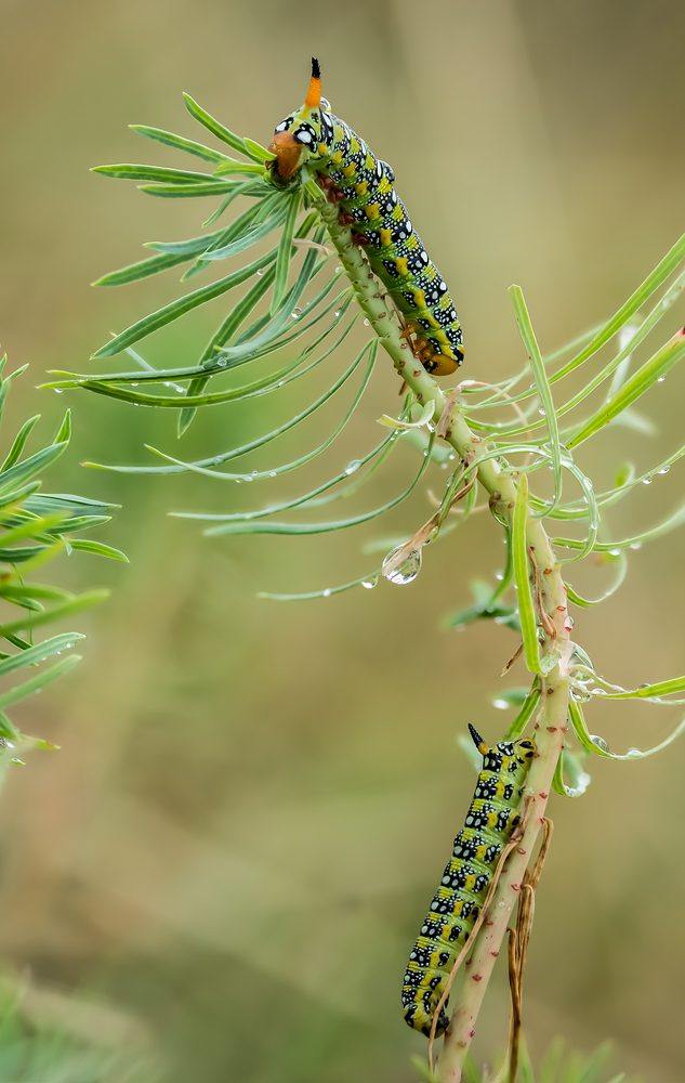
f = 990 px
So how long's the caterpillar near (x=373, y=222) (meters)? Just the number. 0.056
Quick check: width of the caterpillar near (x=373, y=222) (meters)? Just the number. 0.010
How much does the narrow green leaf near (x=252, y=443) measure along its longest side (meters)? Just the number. 0.051
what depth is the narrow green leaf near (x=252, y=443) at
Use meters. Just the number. 0.161
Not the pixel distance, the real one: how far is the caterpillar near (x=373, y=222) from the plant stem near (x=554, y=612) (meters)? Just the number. 0.070
